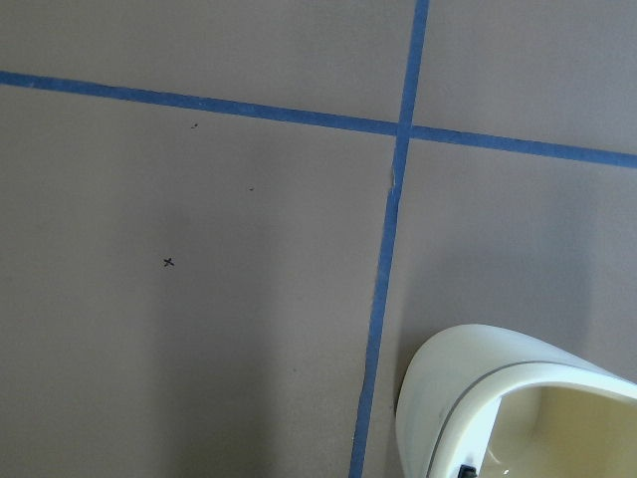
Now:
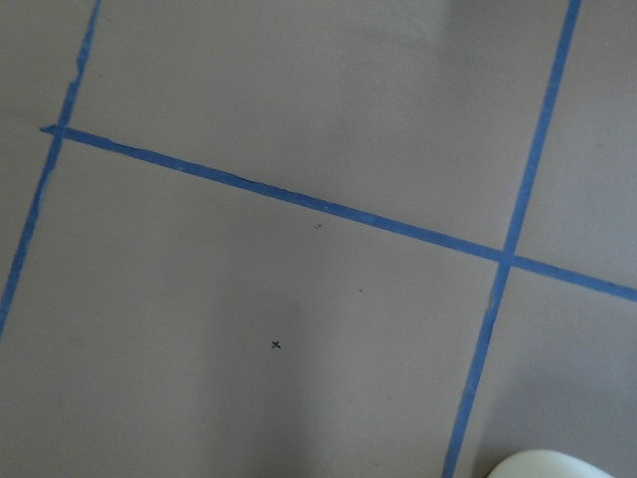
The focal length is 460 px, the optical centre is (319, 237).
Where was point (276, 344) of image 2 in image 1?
[168, 261]
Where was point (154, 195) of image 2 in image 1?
[8, 119]
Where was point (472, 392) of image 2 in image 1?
[385, 279]
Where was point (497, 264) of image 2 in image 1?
[394, 138]
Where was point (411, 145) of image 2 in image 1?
[283, 20]
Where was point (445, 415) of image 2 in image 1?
[360, 307]
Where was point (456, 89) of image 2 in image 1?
out of view
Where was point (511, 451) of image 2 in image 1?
[434, 333]
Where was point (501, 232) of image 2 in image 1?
[393, 103]
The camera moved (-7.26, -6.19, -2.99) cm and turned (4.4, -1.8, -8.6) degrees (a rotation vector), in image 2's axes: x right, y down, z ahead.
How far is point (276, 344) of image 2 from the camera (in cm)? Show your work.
Match in image 1: (168, 261)
Lens distortion: small
Without the rotation = (168, 261) rotated by (-4.4, 1.8, 8.6) degrees = (179, 274)
Parallax in x = 179 - 276 = -97 px
Pixels from centre = 179 - 319 = -140 px
Depth = (focal length * move right - pixels from centre * move ahead) / parallax = (460 * (-7.26) - (-140) * (-2.99)) / (-97) = (-3339.6 - 418.6) / (-97) = -3758.2 / (-97) = 38.7 cm
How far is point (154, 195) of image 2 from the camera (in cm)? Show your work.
Match in image 1: (8, 119)
Lens distortion: small
Without the rotation = (8, 119) rotated by (-4.4, 1.8, 8.6) degrees = (52, 116)
Parallax in x = 52 - 154 = -102 px
Pixels from centre = 52 - 319 = -267 px
Depth = (focal length * move right - pixels from centre * move ahead) / parallax = (460 * (-7.26) - (-267) * (-2.99)) / (-102) = (-3339.6 - 798.33) / (-102) = -4137.93 / (-102) = 40.6 cm
